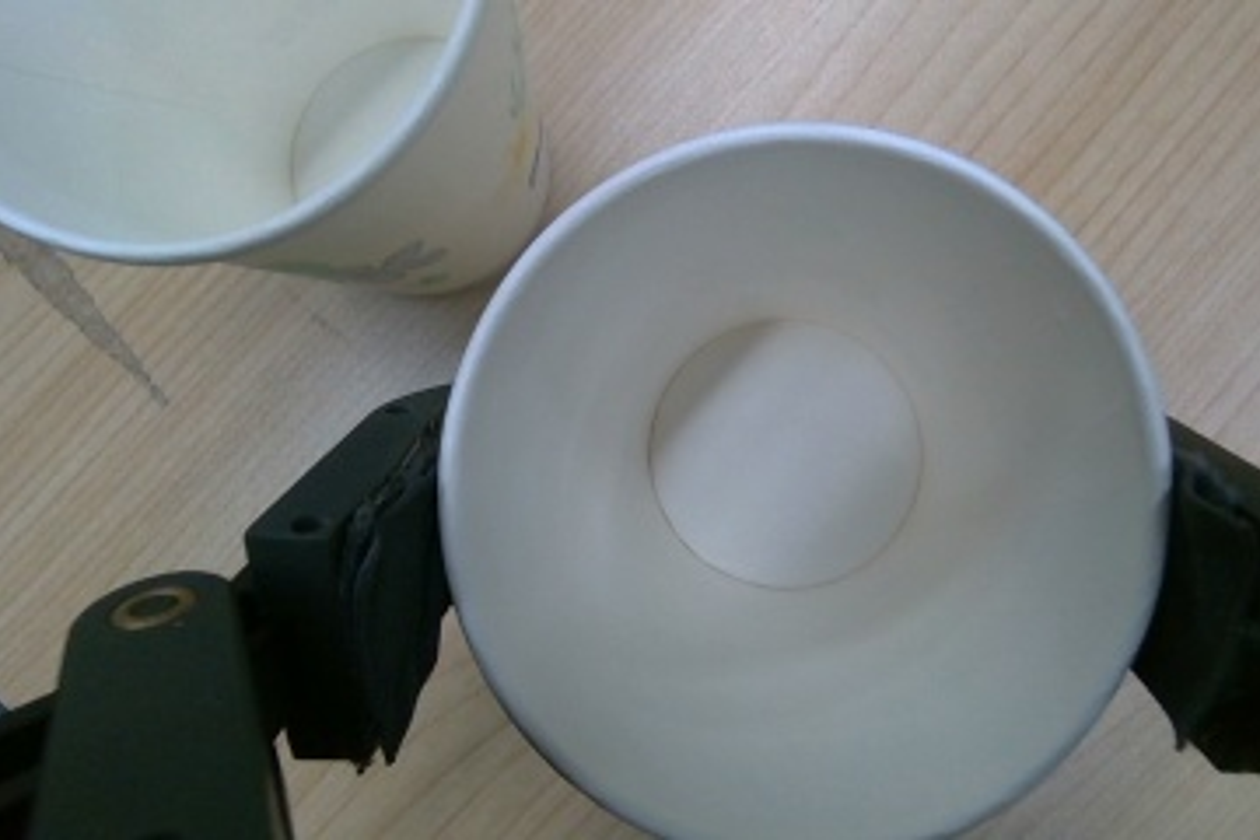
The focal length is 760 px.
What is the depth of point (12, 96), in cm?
9.5
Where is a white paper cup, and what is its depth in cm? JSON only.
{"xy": [806, 446], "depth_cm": 14.4}
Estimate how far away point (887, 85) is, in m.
0.158
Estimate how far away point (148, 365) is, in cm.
15.9
